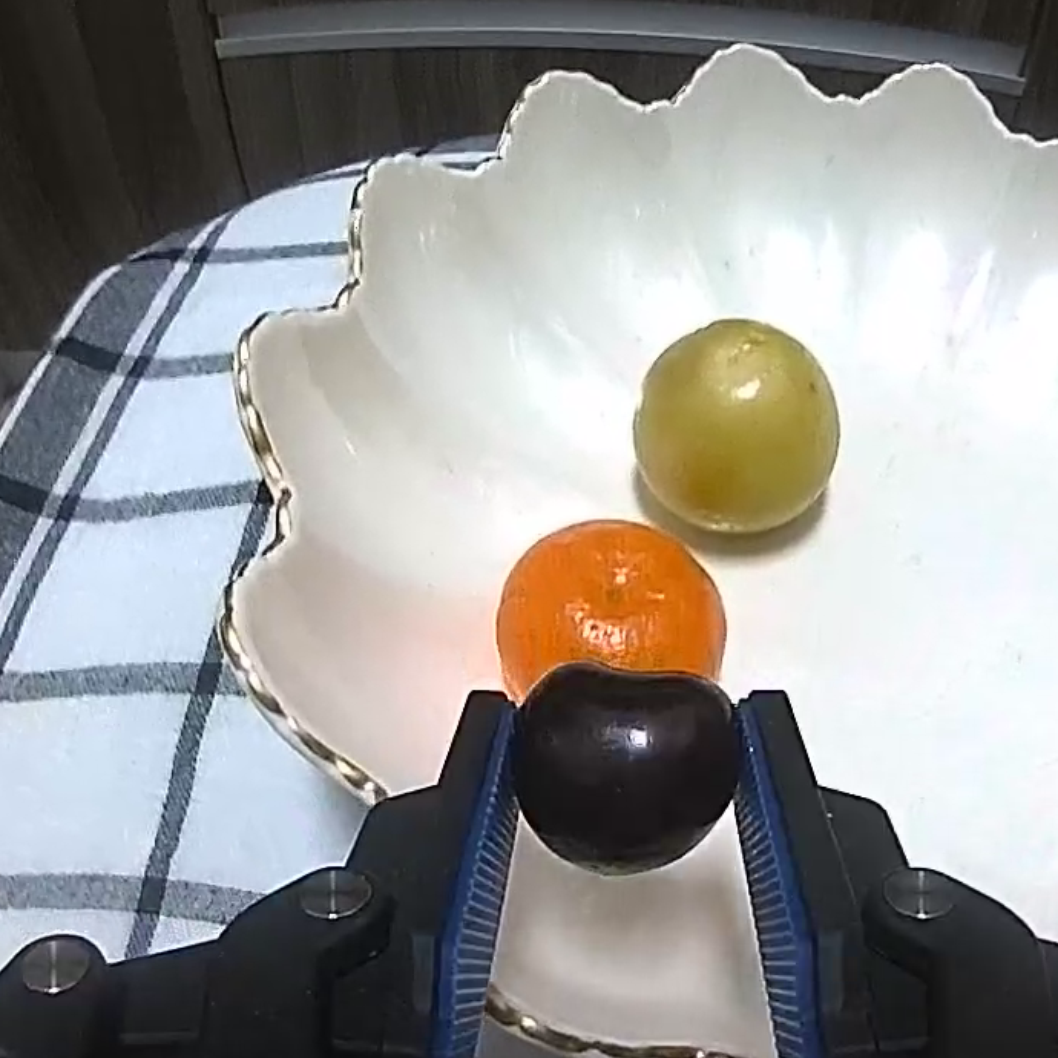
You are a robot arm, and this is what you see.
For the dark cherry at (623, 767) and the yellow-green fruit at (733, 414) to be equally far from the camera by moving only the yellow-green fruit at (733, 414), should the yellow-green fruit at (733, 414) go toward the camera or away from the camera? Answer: toward the camera
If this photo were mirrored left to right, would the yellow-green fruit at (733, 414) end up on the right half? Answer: no
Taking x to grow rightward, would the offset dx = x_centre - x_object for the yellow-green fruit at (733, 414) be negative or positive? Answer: negative
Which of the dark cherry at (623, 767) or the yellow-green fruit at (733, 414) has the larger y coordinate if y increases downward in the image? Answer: the dark cherry
